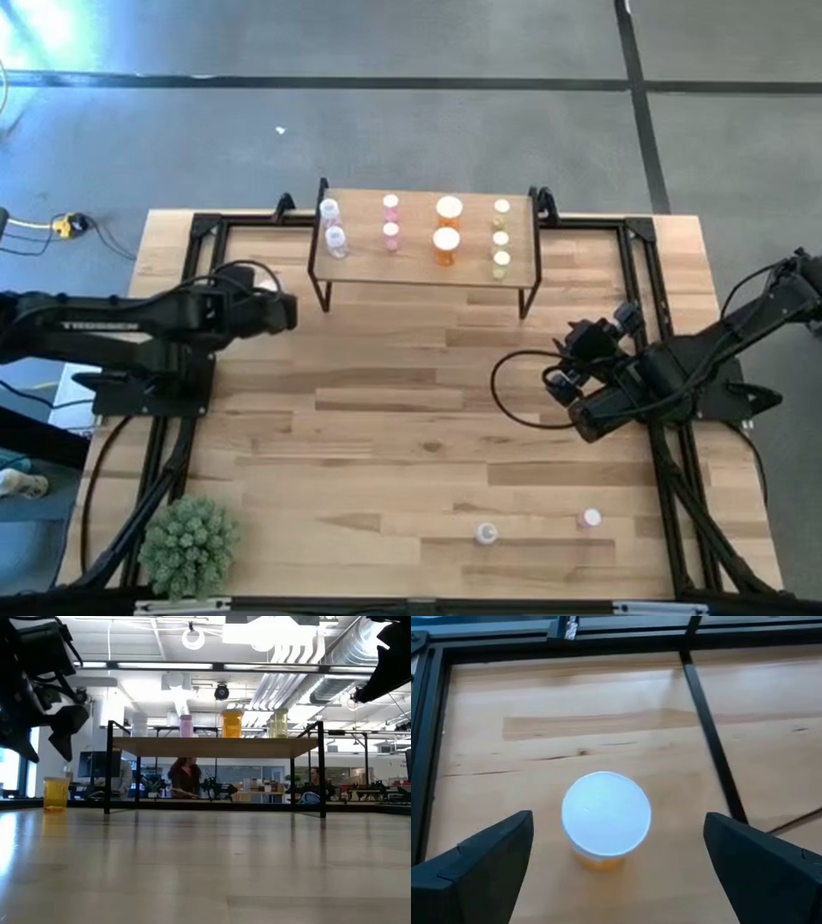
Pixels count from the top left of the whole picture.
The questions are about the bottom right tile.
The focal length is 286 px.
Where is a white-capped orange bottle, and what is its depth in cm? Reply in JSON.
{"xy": [605, 816], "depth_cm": 14.9}
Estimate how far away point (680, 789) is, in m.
0.228
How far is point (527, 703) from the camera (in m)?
0.258
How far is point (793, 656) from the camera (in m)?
0.305
